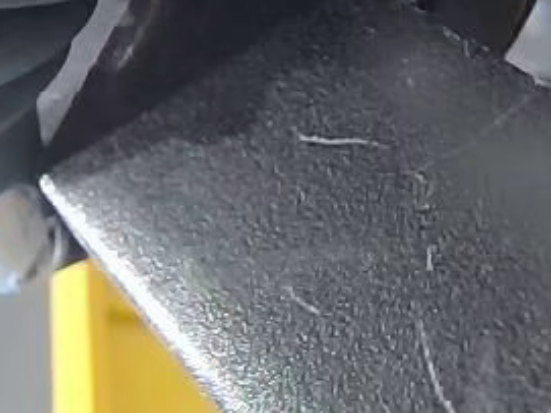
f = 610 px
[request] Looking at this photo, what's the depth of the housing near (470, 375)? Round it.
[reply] 6 cm.
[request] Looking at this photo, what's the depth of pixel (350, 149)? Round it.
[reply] 7 cm.
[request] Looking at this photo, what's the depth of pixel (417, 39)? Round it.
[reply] 7 cm.
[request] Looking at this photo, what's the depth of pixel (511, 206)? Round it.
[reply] 7 cm.
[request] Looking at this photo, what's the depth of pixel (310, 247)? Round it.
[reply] 7 cm.
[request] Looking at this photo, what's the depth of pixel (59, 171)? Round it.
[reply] 8 cm.
